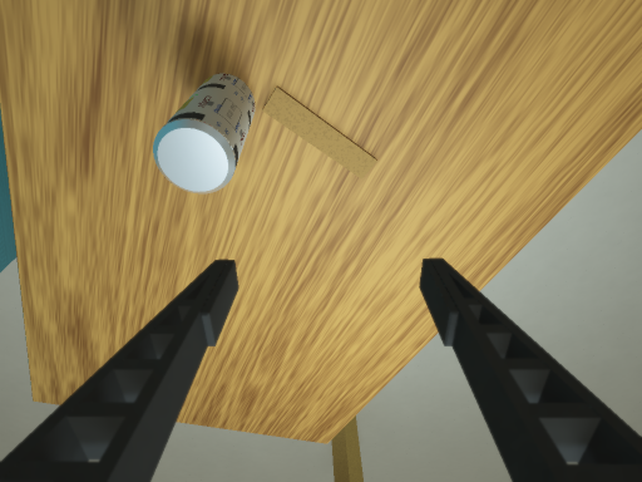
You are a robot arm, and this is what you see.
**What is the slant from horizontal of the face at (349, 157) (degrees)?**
0°

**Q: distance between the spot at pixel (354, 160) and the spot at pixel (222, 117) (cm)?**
16.8 cm

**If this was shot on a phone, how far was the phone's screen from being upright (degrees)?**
52°

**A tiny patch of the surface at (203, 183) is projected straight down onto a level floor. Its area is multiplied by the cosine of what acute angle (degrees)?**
1°

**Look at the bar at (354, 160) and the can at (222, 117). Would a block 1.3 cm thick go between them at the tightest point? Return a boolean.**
false

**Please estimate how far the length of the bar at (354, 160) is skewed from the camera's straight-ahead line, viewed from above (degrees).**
50°

